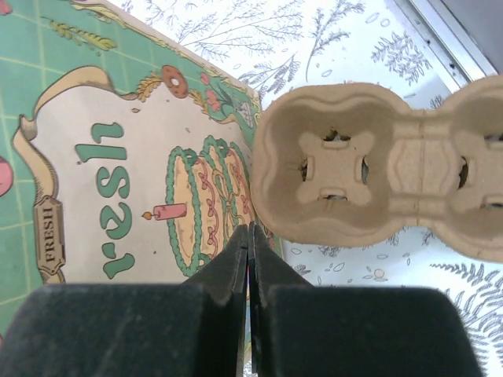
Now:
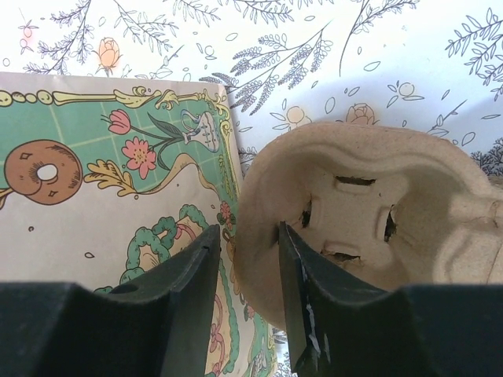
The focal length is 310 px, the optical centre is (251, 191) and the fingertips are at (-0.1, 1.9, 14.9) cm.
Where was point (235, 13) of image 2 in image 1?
[239, 52]
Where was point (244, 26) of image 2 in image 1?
[245, 59]
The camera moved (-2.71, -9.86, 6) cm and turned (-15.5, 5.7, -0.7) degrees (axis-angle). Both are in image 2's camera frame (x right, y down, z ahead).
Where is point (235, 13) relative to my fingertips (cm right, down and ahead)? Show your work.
In image 1: (239, 52)
Lens distortion: small
Corrected for the turn = (239, 52) rotated by (15.5, -5.7, 0.7) degrees = (205, -68)
Disparity in y = -68 − 13 = -81 px
Pixels from centre = -68 − 191 = -259 px
Depth = (focal length × move down − pixels from centre × move ahead) ÷ disparity = (310 × (-9.86) − (-259) × 6) ÷ (-81) = (-3056.6 − (-1554)) ÷ (-81) = -1502.6 ÷ (-81) = 18.6 cm
Right of the camera = (x − centre x) × depth ÷ focal length = (235 − 251) × 18.6 ÷ 310 = -1.0 cm
Down from the camera = (y − centre y) × depth ÷ focal length = (13 − 191) × 18.6 ÷ 310 = -10.7 cm
Offset = (right, down, depth) − fingertips = (-1.0, -10.7, 18.6) − (-0.1, 1.9, 14.9) = (-0.9, -12.6, 3.7) cm
Between the fingers? no
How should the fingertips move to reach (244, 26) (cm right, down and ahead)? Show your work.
In image 1: (245, 59)
Lens distortion: small
Corrected for the turn = (245, 59) rotated by (15.5, -5.7, 0.7) degrees = (212, -58)
Disparity in y = -58 − 26 = -84 px
Pixels from centre = -58 − 191 = -249 px
Depth = (focal length × move down − pixels from centre × move ahead) ÷ disparity = (310 × (-9.86) − (-249) × 6) ÷ (-84) = (-3056.6 − (-1494)) ÷ (-84) = -1562.6 ÷ (-84) = 18.6 cm
Right of the camera = (x − centre x) × depth ÷ focal length = (244 − 251) × 18.6 ÷ 310 = -0.4 cm
Down from the camera = (y − centre y) × depth ÷ focal length = (26 − 191) × 18.6 ÷ 310 = -9.9 cm
Offset = (right, down, depth) − fingertips = (-0.4, -9.9, 18.6) − (-0.1, 1.9, 14.9) = (-0.3, -11.8, 3.7) cm
Between the fingers? no
